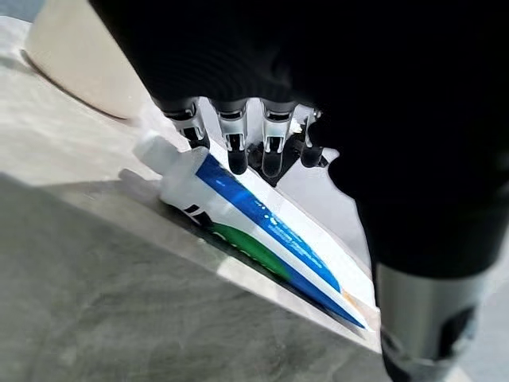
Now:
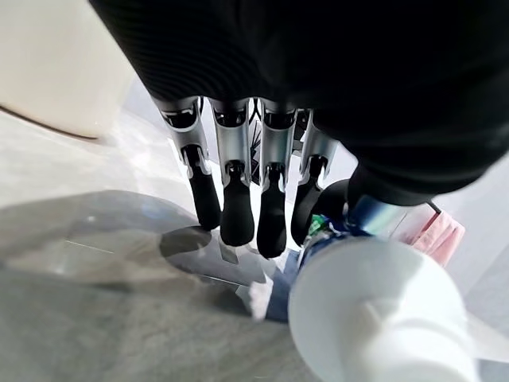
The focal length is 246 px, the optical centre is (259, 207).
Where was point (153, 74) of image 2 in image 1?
on the gripper
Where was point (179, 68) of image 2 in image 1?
on the gripper
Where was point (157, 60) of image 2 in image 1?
on the gripper
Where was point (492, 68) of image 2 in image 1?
on the gripper
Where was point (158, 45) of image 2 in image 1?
on the gripper
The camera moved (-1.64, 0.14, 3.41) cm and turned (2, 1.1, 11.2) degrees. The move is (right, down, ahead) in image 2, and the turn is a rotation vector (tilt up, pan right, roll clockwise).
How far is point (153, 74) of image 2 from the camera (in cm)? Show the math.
Same point in image 1: it moves with the camera, so can't triangulate
Estimated depth ≈ 7.2 cm
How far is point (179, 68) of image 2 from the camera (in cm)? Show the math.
Same point in image 1: it moves with the camera, so can't triangulate
Estimated depth ≈ 6.7 cm
